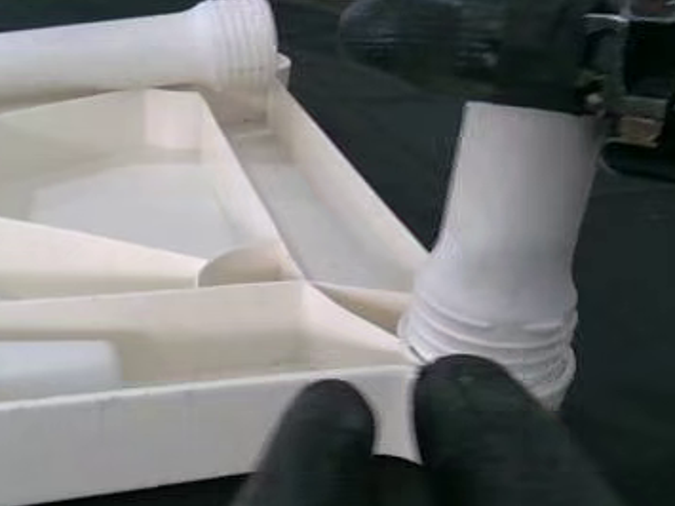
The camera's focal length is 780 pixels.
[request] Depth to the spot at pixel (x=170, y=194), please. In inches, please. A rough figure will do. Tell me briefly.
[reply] The depth is 14in.
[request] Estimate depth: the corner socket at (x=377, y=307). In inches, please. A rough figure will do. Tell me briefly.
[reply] 9in.
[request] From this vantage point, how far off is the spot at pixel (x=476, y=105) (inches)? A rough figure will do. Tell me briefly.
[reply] Approximately 8in.
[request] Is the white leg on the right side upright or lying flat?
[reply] Roughly upright, leaning slightly
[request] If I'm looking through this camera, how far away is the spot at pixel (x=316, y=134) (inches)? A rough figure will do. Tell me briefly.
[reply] About 15in.
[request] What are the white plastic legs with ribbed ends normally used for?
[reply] They hold up a piece of furniture, such as a small table.
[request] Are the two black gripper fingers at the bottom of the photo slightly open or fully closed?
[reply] Slightly open
